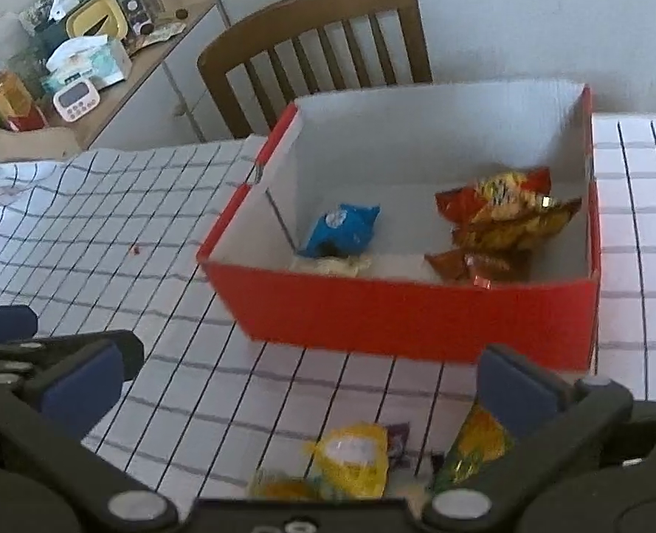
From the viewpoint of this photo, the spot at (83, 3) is 99.5 centimeters away.
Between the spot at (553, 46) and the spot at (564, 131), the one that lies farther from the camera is the spot at (553, 46).
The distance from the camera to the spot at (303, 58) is 106.2 centimeters.
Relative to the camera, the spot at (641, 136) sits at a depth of 49.4 centimeters.
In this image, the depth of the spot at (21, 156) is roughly 84.4 centimeters.
